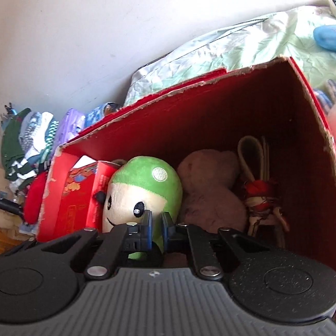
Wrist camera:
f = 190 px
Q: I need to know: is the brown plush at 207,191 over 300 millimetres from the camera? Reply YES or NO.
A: NO
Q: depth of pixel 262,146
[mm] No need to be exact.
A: about 175 millimetres
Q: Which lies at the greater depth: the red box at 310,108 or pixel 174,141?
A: pixel 174,141
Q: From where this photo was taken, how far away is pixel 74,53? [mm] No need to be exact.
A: about 447 millimetres
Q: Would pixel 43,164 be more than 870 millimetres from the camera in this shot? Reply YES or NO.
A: NO
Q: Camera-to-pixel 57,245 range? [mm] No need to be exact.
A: about 69 millimetres
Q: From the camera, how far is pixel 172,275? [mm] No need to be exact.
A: about 54 millimetres
